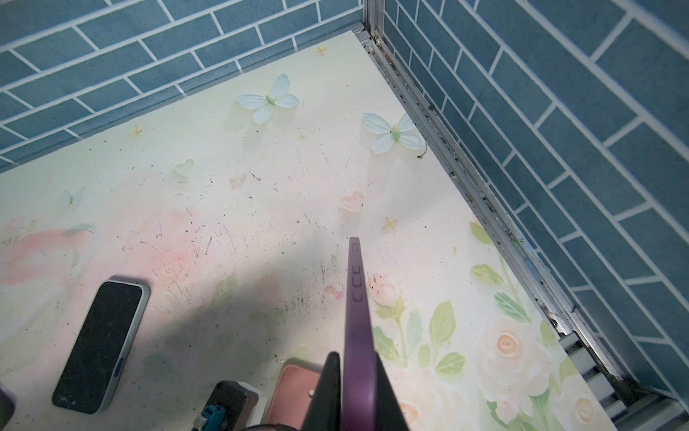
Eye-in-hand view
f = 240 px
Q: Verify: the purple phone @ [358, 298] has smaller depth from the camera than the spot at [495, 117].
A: Yes.
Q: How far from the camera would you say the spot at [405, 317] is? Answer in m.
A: 0.322 m.
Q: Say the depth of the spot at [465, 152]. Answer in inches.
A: 17.7 in.
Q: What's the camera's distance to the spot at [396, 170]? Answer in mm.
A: 393 mm.
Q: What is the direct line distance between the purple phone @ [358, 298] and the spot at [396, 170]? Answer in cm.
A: 32.9 cm.
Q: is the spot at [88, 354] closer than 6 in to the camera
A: No.
